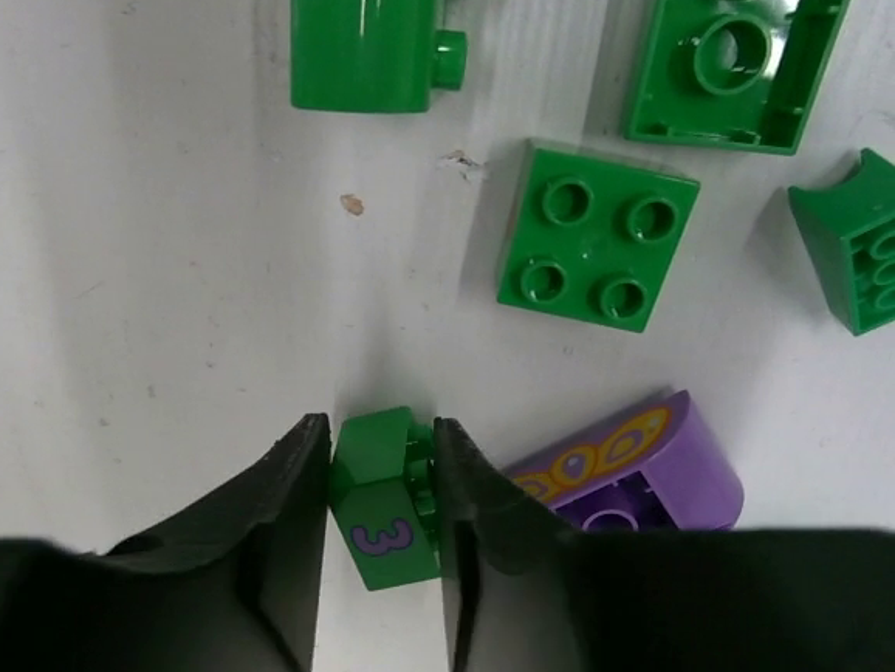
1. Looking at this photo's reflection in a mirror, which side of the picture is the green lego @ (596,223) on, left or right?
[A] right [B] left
[B] left
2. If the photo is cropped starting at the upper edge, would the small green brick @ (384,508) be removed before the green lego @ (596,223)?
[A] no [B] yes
[A] no
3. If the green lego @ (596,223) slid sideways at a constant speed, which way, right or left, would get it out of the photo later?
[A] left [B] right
[A] left
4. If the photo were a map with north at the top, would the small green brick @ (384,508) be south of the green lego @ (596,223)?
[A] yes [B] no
[A] yes
